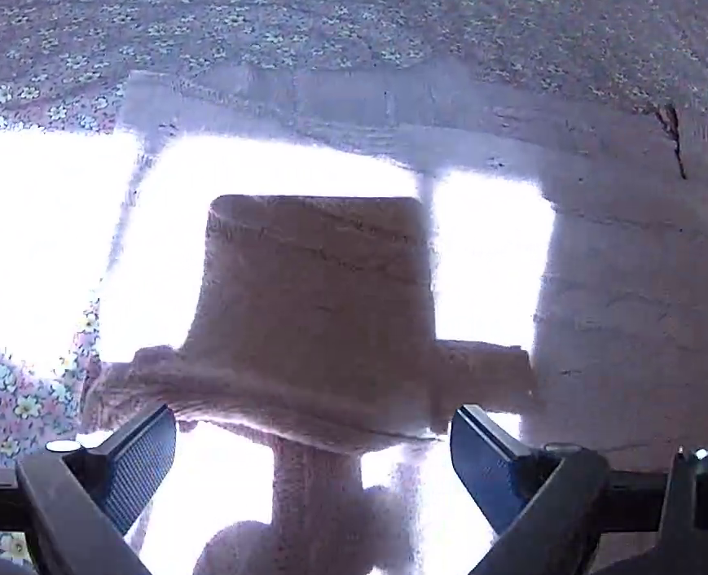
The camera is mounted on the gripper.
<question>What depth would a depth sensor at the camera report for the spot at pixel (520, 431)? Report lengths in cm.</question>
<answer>21.2 centimetres</answer>
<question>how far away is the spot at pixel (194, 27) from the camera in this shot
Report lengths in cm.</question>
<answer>34.4 centimetres</answer>
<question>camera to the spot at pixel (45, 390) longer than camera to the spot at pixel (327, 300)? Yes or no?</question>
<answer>no</answer>
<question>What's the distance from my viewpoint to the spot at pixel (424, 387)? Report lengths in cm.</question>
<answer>21.7 centimetres</answer>
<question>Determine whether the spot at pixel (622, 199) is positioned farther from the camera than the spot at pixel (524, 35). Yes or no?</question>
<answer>no</answer>
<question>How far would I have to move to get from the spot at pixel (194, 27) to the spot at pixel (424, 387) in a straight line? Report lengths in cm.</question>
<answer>26.5 centimetres</answer>
